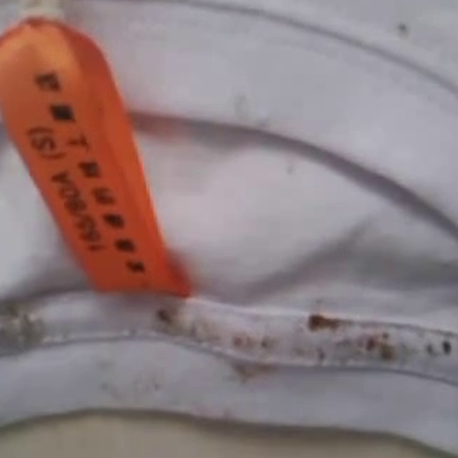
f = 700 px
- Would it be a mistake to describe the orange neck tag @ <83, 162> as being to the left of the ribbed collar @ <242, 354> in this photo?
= no
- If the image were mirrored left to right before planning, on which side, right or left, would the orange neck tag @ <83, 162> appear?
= right
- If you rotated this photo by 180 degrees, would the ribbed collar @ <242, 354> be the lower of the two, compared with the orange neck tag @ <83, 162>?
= no
